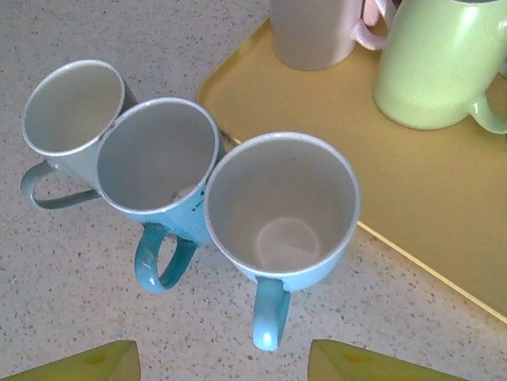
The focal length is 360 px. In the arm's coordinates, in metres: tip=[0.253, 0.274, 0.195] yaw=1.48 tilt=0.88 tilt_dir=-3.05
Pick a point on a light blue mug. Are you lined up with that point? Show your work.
Light blue mug: at (159, 151)
Where the gripper would land if it went straight down: (277, 369)
Gap right in the image ≈ -0.072 m
Gap up in the image ≈ 0.152 m
Image right, in the arm's axes = (cos(yaw), sin(yaw)) = (cos(1.48), sin(1.48)) = (0.091, 0.996)
Image up, in the arm's axes = (-sin(yaw), cos(yaw)) = (-0.996, 0.091)
Move = gap right × image right + gap up × image up = -0.072 × (0.091, 0.996) + 0.152 × (-0.996, 0.091) = (-0.158, -0.058) m
Goal = tip + move = (0.253, 0.274) + (-0.158, -0.058) = (0.095, 0.216) m
Length of the move = √((-0.158)² + (-0.058)²) = 0.168 m
Lined up (within 0.02 m)? 0.168 ≥ 0.02, so no
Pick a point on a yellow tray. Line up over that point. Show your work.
Yellow tray: at (436, 187)
Where the gripper would land if it went straight down: (277, 369)
Gap right in the image ≈ 0.130 m
Gap up in the image ≈ 0.128 m
Image right, in the arm's axes = (cos(yaw), sin(yaw)) = (cos(1.48), sin(1.48)) = (0.091, 0.996)
Image up, in the arm's axes = (-sin(yaw), cos(yaw)) = (-0.996, 0.091)
Move = gap right × image right + gap up × image up = 0.130 × (0.091, 0.996) + 0.128 × (-0.996, 0.091) = (-0.116, 0.141) m
Goal = tip + move = (0.253, 0.274) + (-0.116, 0.141) = (0.137, 0.415) m
Length of the move = √((-0.116)² + 0.141²) = 0.183 m
Lined up already (within 0.02 m)? 0.183 ≥ 0.02, so no
